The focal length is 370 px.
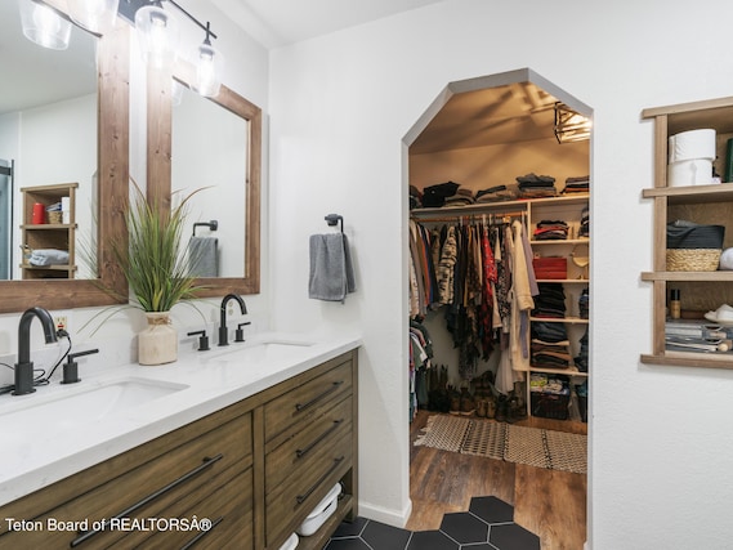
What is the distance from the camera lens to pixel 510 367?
325 centimetres

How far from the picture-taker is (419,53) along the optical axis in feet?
5.98

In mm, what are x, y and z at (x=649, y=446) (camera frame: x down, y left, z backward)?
(681, -1125, -1484)

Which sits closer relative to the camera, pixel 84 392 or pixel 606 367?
pixel 84 392

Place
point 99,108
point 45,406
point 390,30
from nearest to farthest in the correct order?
point 45,406 < point 99,108 < point 390,30

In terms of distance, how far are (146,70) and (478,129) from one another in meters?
2.60

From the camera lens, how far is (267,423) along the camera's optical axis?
48.1 inches

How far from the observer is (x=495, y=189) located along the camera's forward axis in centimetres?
331

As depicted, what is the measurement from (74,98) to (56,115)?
3.6 inches

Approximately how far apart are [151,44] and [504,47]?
1.45m

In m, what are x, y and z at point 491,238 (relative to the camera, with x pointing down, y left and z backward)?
(-0.31, -1.07, -3.20)

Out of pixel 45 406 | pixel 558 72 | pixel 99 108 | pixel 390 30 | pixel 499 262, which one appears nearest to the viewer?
pixel 45 406

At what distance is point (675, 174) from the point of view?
1.45 m

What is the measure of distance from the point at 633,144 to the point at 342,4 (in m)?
1.45

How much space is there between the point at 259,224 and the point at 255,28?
3.36 feet

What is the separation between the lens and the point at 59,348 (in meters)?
1.20

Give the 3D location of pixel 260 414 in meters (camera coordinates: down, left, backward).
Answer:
(0.44, 0.34, -1.19)

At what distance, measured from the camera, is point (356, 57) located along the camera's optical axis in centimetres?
196

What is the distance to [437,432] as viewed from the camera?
2.90 metres

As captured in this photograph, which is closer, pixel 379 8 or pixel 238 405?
pixel 238 405

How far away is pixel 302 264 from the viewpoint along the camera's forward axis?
2.08 meters

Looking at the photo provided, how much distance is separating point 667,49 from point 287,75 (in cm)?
177

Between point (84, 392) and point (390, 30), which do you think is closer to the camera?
point (84, 392)
